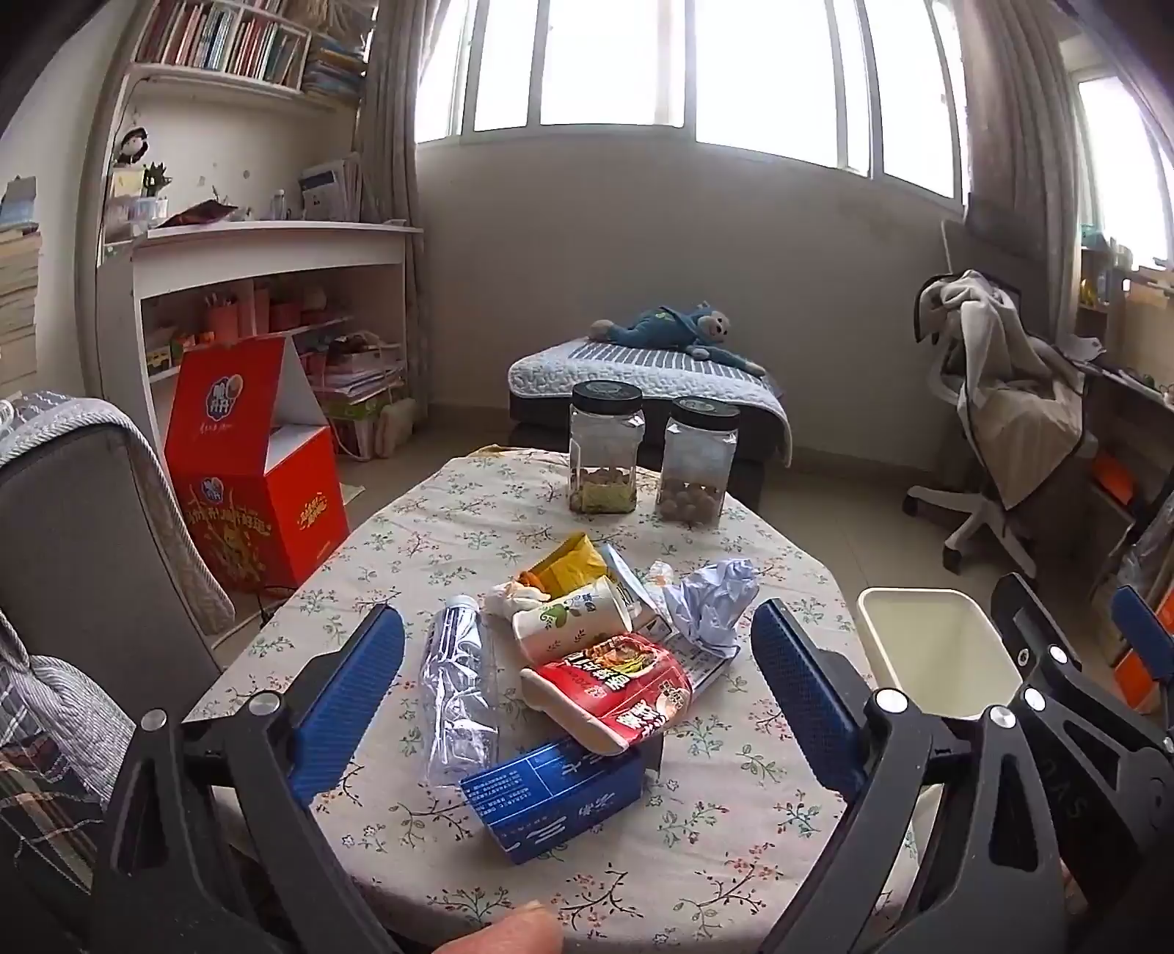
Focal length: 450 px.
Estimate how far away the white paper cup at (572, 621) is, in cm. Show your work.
Real span: about 8.6 cm
Edges: (517, 643), (623, 601)
Span in pixels = sqrt((623 - 517)^2 + (643 - 601)^2) = 114 px
Distance from the camera = focal length * real span / span in pixels = 450 * 8.6 / 114 = 33.9 cm
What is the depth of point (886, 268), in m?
1.092
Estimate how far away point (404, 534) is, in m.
0.545
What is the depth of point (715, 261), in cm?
123.1
